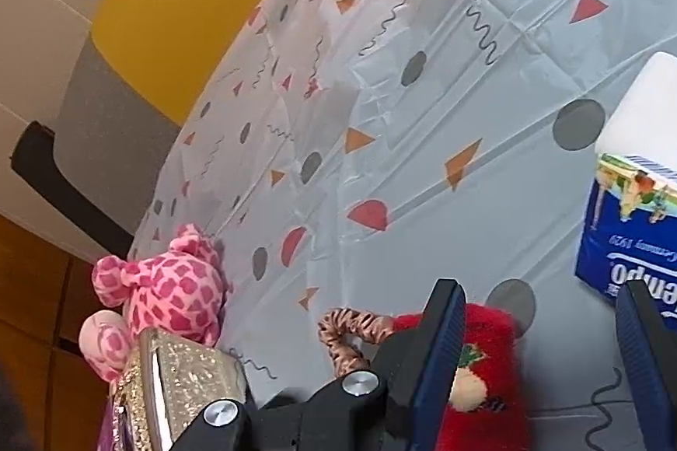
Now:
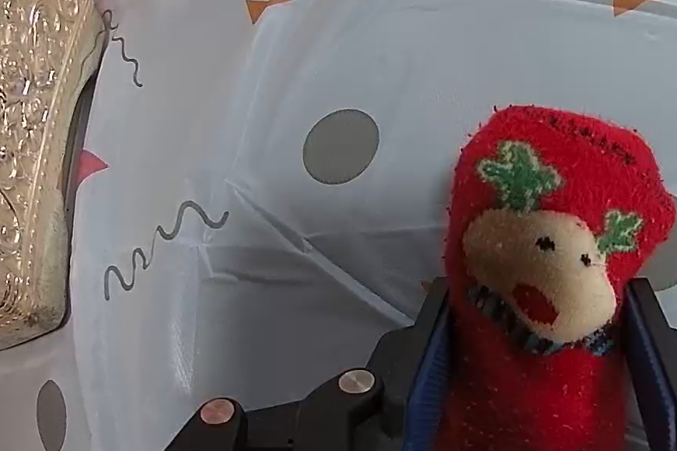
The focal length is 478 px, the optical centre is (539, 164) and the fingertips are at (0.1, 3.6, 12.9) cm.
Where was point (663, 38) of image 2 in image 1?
[482, 185]
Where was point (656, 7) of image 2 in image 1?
[471, 167]
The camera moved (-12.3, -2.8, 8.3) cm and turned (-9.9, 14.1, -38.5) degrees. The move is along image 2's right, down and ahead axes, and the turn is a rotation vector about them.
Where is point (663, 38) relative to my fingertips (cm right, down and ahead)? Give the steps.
Match in image 1: (482, 185)
Lens distortion: small
With the camera's turn undone = (482, 185) rotated by (9.9, -14.1, 38.5) degrees = (391, 23)
Disparity in x = 391 − 663 = -272 px
Pixels from centre = 391 − 539 = -148 px
Depth = (focal length × move right − pixels from centre × move ahead) ÷ disparity = (478 × (-12.3) − (-148) × 8.3) ÷ (-272) = (-5879.4 − (-1228.4)) ÷ (-272) = -4651 ÷ (-272) = 17.1 cm
Right of the camera ≈ 4.6 cm
Down from the camera ≈ -4.7 cm
Offset = (right, down, depth) − fingertips = (4.6, -4.7, 17.1) − (0.1, 3.6, 12.9) = (4.5, -8.3, 4.2) cm
Between the fingers? no
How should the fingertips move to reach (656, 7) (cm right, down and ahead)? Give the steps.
Match in image 1: (471, 167)
Lens distortion: small
With the camera's turn undone = (471, 167) rotated by (9.9, -14.1, 38.5) degrees = (393, -1)
Disparity in x = 393 − 656 = -263 px
Pixels from centre = 393 − 539 = -146 px
Depth = (focal length × move right − pixels from centre × move ahead) ÷ disparity = (478 × (-12.3) − (-146) × 8.3) ÷ (-263) = (-5879.4 − (-1211.8)) ÷ (-263) = -4667.6 ÷ (-263) = 17.7 cm
Right of the camera ≈ 4.6 cm
Down from the camera ≈ -6.2 cm
Offset = (right, down, depth) − fingertips = (4.6, -6.2, 17.7) − (0.1, 3.6, 12.9) = (4.5, -9.8, 4.8) cm
Between the fingers? no
